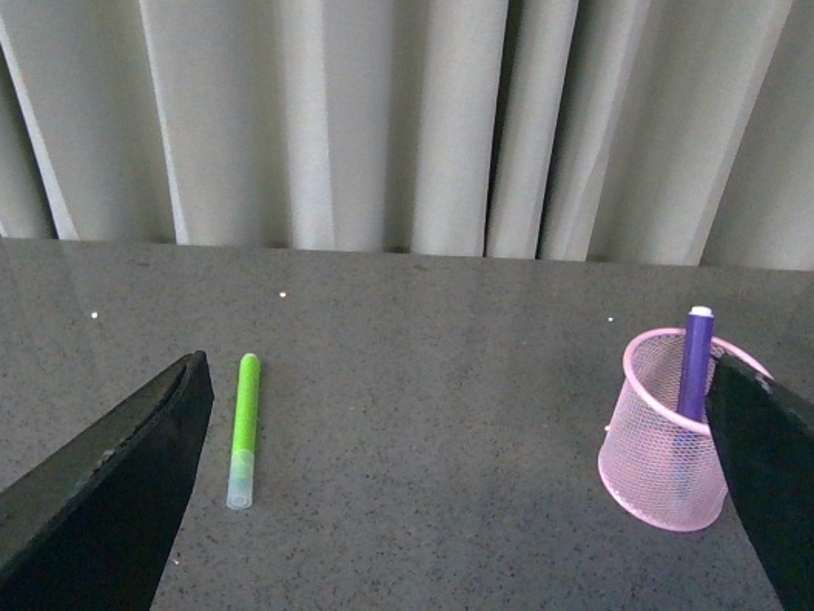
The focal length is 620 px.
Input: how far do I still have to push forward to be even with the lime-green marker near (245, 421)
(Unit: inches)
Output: 9.4 inches
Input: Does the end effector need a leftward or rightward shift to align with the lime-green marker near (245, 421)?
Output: left
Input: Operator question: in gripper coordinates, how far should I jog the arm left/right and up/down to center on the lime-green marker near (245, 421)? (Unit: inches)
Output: 4.6 inches left; 10.0 inches down
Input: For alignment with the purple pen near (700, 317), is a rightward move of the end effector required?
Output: yep
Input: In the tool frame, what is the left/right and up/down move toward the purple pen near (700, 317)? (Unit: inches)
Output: 7.2 inches right; 6.3 inches down
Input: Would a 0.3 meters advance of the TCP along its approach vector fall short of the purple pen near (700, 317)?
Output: nope
